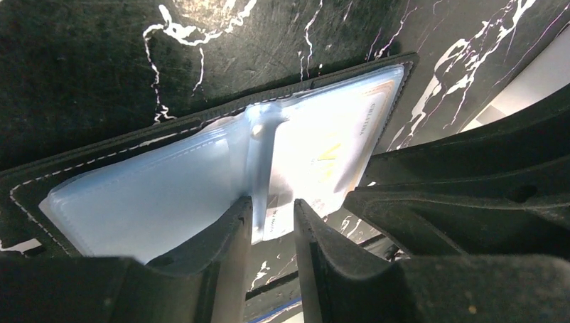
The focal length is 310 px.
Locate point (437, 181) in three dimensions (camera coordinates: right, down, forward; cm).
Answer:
(6.8, 0.9, 13.9)

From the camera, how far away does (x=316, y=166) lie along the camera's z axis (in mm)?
144

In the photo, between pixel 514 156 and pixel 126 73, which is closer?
pixel 126 73

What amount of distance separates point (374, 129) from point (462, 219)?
0.055 meters

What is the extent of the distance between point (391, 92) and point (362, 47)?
0.085 ft

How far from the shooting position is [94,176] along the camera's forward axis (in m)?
0.091

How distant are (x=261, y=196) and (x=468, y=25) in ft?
0.428

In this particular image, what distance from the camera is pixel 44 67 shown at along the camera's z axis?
6.8 cm

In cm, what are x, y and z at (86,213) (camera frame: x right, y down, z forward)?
(-6.4, 1.6, 9.5)

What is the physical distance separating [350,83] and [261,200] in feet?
0.211

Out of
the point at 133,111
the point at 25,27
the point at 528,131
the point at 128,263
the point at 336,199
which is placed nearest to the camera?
the point at 128,263

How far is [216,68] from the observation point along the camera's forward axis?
0.093m

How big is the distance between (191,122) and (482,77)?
0.197 m

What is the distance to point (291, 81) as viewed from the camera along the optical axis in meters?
0.114

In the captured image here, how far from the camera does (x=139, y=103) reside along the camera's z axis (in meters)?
0.087

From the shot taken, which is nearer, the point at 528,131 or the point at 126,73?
the point at 126,73

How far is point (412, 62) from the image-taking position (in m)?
0.148

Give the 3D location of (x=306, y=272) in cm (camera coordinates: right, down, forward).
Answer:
(0.6, 3.2, 8.9)

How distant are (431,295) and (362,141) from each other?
124 mm

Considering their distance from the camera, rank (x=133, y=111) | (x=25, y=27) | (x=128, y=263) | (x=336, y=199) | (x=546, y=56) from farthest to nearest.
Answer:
1. (x=546, y=56)
2. (x=336, y=199)
3. (x=133, y=111)
4. (x=25, y=27)
5. (x=128, y=263)

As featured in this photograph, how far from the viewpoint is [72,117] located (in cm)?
7.9

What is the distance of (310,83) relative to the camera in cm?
11.7

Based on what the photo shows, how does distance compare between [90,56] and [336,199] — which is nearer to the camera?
[90,56]
